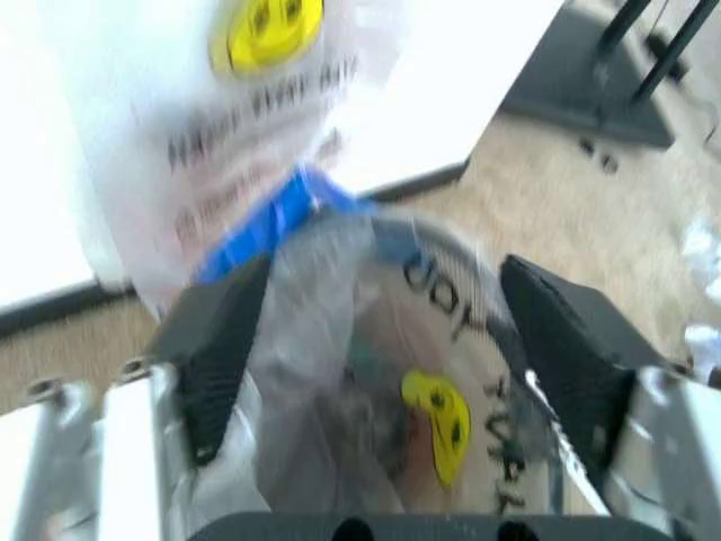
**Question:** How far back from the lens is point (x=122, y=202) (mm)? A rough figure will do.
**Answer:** about 283 millimeters

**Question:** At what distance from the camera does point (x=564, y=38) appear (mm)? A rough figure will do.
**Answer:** about 1141 millimeters

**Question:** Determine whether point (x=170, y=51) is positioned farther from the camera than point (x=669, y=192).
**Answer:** no

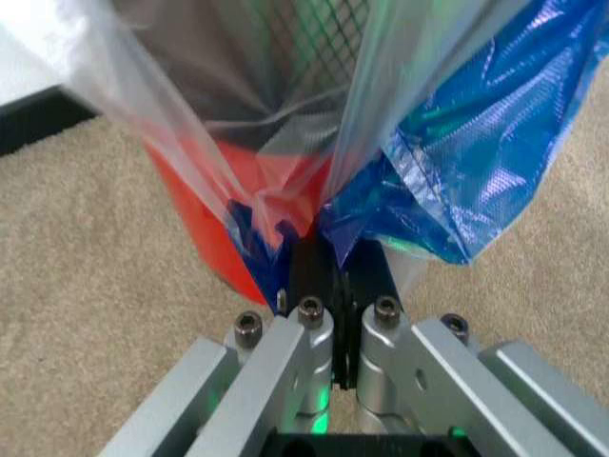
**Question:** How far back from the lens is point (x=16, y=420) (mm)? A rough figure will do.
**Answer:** about 307 millimeters

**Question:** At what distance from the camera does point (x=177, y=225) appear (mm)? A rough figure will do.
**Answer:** about 402 millimeters

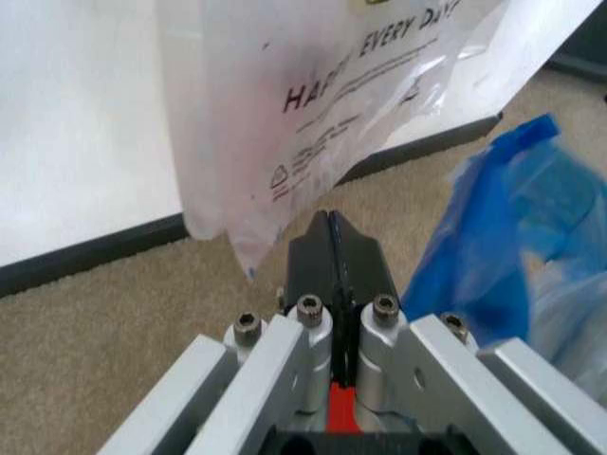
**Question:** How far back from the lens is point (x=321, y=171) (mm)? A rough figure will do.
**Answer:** about 301 millimeters

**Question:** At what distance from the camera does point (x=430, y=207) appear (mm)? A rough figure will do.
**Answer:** about 616 millimeters

